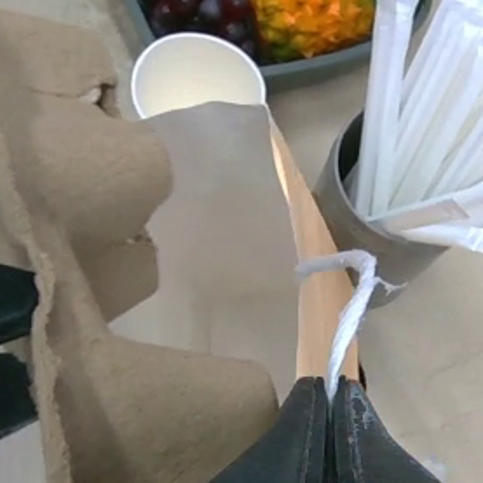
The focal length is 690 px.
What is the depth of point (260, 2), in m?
0.523
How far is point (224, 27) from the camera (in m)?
0.528
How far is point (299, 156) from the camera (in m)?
0.586
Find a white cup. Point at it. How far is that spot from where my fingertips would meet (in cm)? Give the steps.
Where the fingertips would meet: pixel (331, 393), depth ~ 14.9 cm
White cup: pixel (190, 68), depth ~ 47.8 cm
Forward = object depth - fingertip depth = 47.8 - 14.9 = 32.9 cm
Right of the fingertips ~ -10.1 cm
Down from the fingertips ~ -18.7 cm
Total distance = sqrt(forward**2 + right**2 + down**2) = sqrt(32.9**2 + (-10.1)**2 + (-18.7)**2) = 39.2 cm
